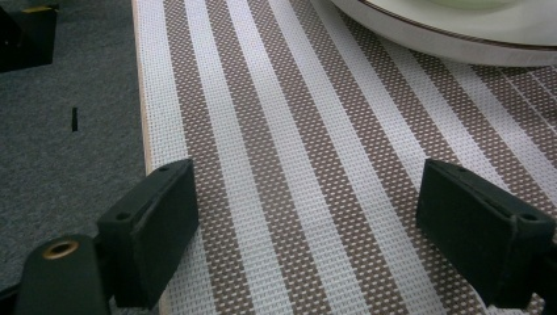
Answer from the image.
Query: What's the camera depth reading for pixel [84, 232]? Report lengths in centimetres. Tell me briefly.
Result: 74.3cm from the camera.
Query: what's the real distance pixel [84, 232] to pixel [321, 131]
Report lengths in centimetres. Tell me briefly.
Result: Roughly 84.4cm.
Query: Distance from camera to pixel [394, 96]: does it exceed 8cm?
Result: yes
